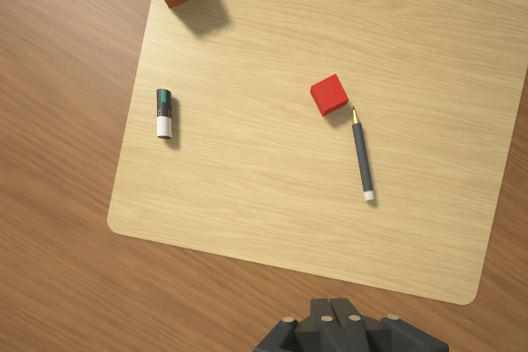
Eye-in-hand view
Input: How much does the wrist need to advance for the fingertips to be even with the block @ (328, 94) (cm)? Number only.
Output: 15.4
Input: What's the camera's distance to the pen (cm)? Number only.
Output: 28.3
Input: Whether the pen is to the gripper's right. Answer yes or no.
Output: yes
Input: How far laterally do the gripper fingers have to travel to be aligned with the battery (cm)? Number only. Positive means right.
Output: -15.3
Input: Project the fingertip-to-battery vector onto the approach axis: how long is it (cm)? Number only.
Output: 15.3
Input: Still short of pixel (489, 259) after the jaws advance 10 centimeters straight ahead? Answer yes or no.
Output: yes
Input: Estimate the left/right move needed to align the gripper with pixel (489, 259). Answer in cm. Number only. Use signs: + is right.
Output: 21.4
